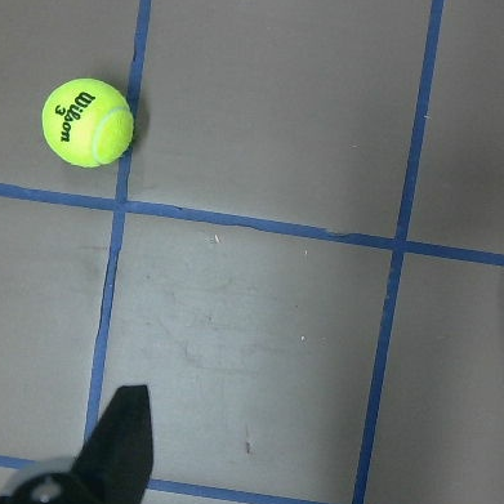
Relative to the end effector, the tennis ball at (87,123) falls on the left.
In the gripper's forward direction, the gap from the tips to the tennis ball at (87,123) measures 29.5 centimetres.
